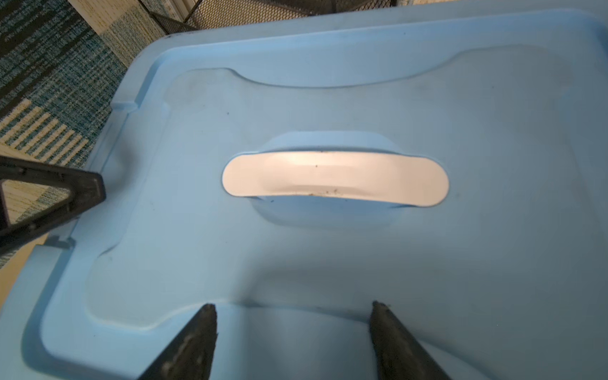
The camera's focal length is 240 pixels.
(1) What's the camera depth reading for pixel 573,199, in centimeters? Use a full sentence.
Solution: In this image, the depth of pixel 573,199 is roughly 11.2 centimetres.
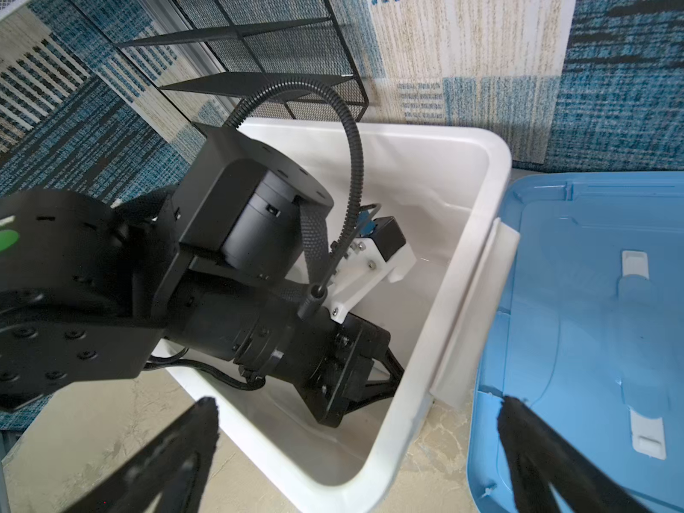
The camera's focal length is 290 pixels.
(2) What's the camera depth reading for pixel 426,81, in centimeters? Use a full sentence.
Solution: In this image, the depth of pixel 426,81 is roughly 37.3 centimetres.
